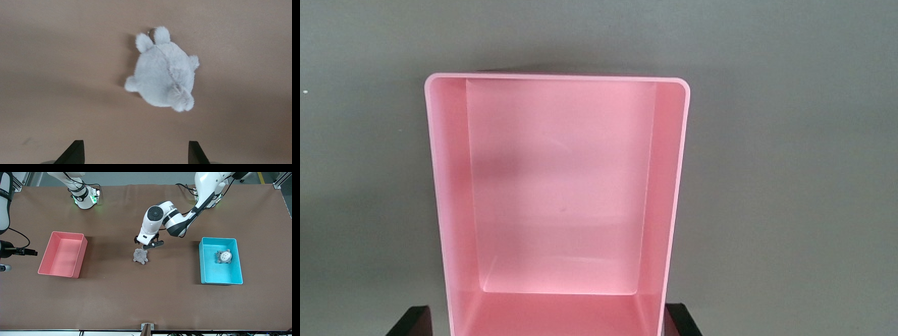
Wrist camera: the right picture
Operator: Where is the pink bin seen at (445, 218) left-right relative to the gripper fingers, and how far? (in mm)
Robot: left 121
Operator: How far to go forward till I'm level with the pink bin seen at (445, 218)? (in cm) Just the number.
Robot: 24.6
